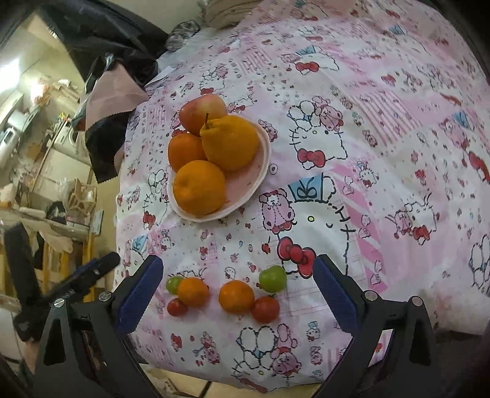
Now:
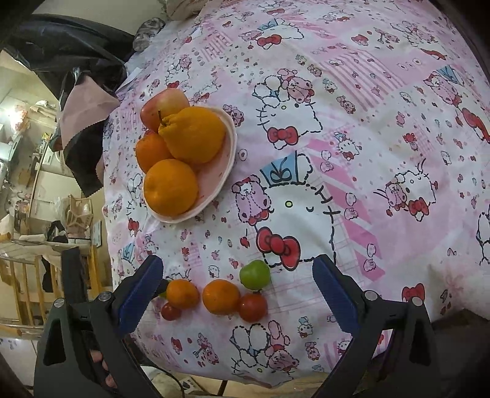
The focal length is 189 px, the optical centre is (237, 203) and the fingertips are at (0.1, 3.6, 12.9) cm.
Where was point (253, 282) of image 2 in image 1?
[271, 286]
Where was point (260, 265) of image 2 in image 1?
[279, 270]
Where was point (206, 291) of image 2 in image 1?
[223, 290]
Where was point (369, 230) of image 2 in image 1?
[378, 249]
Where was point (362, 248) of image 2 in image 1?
[371, 263]
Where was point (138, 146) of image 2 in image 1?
[172, 142]
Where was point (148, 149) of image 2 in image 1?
[183, 148]
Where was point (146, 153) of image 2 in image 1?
[180, 151]
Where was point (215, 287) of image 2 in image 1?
[233, 286]
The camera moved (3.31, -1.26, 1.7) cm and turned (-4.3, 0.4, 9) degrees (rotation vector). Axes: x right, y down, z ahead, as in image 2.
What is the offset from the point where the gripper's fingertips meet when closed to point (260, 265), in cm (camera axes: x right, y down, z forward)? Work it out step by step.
In image 1: (279, 270)
Lens distortion: too large to triangulate
Depth ≈ 19.2 cm
Right of the camera ≈ 2.5 cm
Down from the camera ≈ 6.5 cm
From the fingertips = (right, down, depth) − fingertips = (2.5, 6.5, 19.2) − (0.1, 3.6, 12.9) = (2.4, 2.9, 6.3) cm
Would closing now pinch that exact spot? no
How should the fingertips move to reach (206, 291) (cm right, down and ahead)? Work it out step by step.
In image 1: (223, 290)
Lens distortion: too large to triangulate
Depth ≈ 19.6 cm
Right of the camera ≈ -3.5 cm
Down from the camera ≈ 10.0 cm
From the fingertips = (right, down, depth) − fingertips = (-3.5, 10.0, 19.6) − (0.1, 3.6, 12.9) = (-3.6, 6.4, 6.7) cm
Would closing now pinch that exact spot? no
